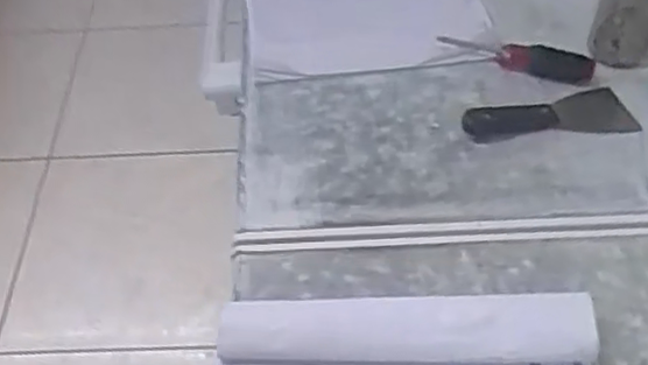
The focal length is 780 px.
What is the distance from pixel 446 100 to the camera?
2.917 ft

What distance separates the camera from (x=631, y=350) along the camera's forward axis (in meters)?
0.656

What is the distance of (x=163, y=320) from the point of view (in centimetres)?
191.8

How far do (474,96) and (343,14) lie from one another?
0.275 meters

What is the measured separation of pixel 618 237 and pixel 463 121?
0.199 meters

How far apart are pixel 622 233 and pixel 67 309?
5.212ft

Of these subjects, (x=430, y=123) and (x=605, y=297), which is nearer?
(x=605, y=297)

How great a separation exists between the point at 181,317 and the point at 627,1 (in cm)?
134.2

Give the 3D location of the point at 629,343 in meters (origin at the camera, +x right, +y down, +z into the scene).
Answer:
(0.249, 0.131, 0.661)

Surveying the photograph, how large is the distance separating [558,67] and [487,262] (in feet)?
0.968

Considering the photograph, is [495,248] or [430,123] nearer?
[495,248]

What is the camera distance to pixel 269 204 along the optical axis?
76.8 cm

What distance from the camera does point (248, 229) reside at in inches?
29.54

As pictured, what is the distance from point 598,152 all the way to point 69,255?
1.569 metres

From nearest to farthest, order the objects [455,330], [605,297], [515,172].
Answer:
1. [455,330]
2. [605,297]
3. [515,172]

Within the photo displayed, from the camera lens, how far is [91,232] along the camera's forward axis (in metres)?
2.053

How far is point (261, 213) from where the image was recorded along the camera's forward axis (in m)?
0.760

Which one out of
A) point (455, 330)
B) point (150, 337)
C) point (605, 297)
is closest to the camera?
point (455, 330)

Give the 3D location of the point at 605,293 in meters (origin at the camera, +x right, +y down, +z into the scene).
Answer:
(0.244, 0.096, 0.700)

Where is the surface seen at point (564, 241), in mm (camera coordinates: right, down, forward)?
(223, 55, 747)

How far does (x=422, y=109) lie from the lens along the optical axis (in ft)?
2.849

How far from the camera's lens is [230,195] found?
6.444 ft

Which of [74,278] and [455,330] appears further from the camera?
[74,278]
